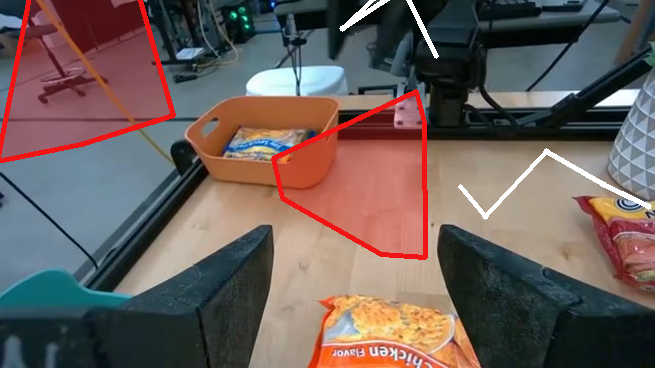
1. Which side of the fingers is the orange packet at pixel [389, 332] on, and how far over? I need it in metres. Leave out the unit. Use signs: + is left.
-0.035
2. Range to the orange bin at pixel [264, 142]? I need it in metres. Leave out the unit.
0.501
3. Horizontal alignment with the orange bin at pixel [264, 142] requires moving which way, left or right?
left
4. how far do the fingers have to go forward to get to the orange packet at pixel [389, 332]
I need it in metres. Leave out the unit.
0.102
